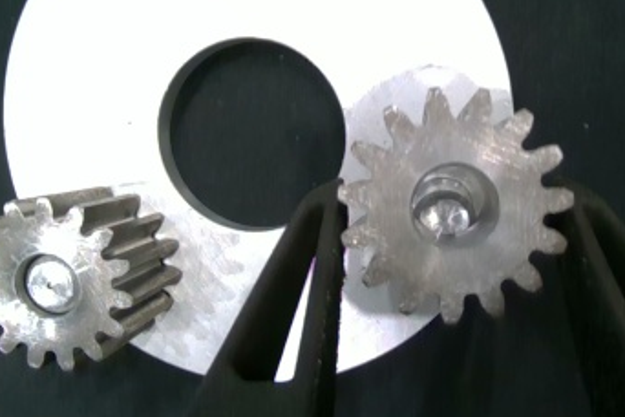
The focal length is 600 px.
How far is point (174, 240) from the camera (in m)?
0.160
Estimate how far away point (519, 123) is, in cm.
10.3
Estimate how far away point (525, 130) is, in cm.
10.2
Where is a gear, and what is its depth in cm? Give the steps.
Location: (77, 273)
Endpoints: (59, 193), (83, 351)
Size in pixels = sqrt((83 - 59)^2 + (351 - 193)^2) = 160 px
Physical size ≈ 3.7 cm
Depth = focal length * physical size / size in pixels = 600 * 3.7 / 160 = 13.9 cm
